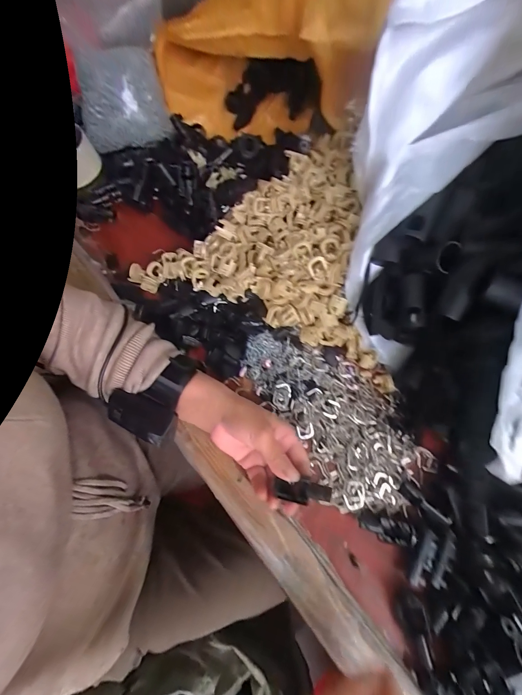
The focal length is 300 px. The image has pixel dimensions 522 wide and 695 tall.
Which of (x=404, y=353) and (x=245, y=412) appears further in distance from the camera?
(x=404, y=353)

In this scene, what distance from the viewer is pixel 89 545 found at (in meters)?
0.309

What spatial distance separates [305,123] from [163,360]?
490mm

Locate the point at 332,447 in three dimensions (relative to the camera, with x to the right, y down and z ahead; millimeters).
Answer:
(84, 116, 346)

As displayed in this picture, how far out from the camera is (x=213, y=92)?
1.723ft

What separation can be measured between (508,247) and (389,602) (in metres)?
0.373

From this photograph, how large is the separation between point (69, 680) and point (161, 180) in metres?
0.632

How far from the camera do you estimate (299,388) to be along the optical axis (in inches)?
14.47

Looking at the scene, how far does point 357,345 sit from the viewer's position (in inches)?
15.17

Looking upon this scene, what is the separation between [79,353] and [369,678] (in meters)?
0.372

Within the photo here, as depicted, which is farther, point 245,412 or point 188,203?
point 188,203

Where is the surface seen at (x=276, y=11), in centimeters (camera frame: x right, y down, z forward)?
(2.1, -41.9, 38.5)

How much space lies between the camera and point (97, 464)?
0.346 m

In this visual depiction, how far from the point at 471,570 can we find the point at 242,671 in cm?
35.2

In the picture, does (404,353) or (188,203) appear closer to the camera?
(404,353)

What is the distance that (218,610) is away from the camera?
37.5 centimetres

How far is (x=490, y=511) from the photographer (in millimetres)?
293

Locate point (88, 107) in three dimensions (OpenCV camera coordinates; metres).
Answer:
(-0.246, -0.344, 0.449)

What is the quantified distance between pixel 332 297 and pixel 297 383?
0.112 m

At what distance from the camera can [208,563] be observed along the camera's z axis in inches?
15.39

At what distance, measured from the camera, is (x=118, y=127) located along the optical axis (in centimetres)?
46.3
